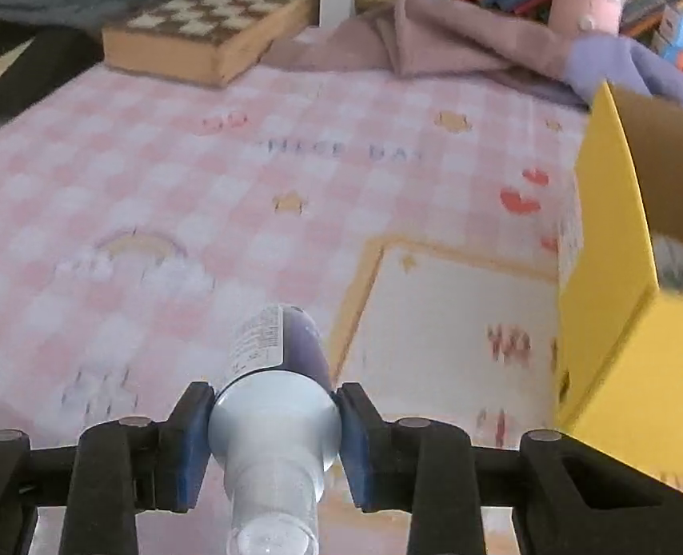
Need depth of the spot at [25, 163] from the camera. Report lengths in centimeters. -> 43.4 cm
How far from the camera would you say the pink-purple cloth located at [492, 50] is (centimeters)? -> 59.4 cm
Point to a wooden chessboard box, then give the depth in centimeters. -> [212, 30], 53.8 cm
Please tell me the depth of the spot at [149, 400] as seen from the camera. Report lengths in centimeters. -> 29.1 cm
